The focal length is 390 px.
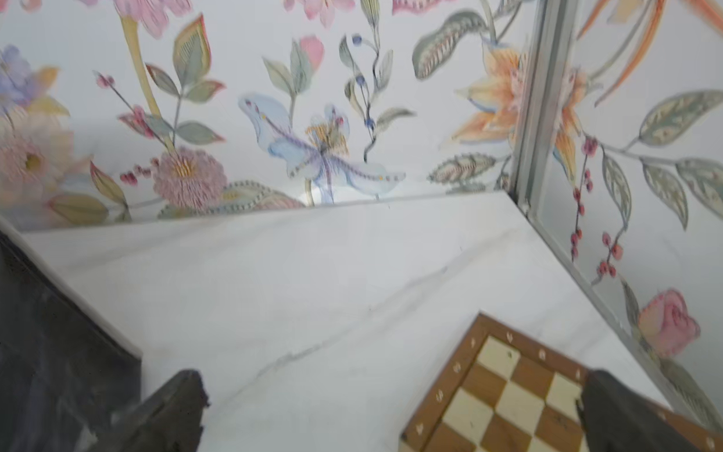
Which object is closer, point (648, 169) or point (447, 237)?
point (648, 169)

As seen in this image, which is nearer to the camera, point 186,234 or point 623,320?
point 623,320

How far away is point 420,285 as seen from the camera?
0.41m

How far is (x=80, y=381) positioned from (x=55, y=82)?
0.35m

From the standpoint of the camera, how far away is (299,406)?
31.7cm

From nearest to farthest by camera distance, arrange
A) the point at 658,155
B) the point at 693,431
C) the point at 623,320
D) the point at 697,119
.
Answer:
1. the point at 693,431
2. the point at 697,119
3. the point at 658,155
4. the point at 623,320

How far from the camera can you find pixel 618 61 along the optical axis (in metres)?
0.37

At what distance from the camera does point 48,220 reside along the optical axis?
0.54 m

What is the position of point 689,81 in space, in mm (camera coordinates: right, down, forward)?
(276, -113, 296)

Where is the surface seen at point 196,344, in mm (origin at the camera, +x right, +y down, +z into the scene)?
(-141, 92, 364)

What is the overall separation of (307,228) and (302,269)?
6.9 centimetres

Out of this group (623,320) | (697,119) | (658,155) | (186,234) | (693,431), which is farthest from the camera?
(186,234)

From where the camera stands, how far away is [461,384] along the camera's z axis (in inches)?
11.28

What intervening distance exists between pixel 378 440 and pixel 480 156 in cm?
39.2

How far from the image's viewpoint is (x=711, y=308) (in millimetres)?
310

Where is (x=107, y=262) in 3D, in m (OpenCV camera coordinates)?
(-0.274, 0.033, 0.454)

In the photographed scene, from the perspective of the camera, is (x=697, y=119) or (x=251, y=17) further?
(x=251, y=17)

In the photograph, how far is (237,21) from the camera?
1.459ft

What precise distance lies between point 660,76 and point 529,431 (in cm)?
30.4

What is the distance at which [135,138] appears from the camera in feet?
1.66

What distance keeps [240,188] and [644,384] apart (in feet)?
1.61

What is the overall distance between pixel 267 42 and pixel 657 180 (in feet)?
1.45

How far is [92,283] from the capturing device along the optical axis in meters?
0.43
